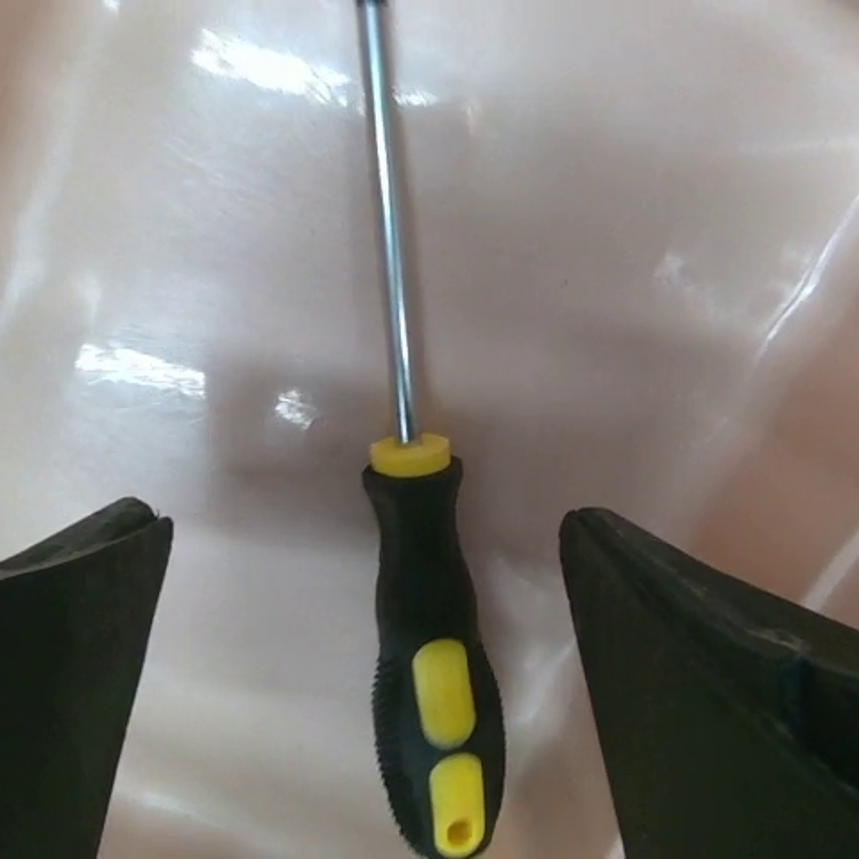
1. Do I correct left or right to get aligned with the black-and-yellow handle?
right
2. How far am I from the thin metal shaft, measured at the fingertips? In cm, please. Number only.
7.2
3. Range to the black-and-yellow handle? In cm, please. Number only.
16.4
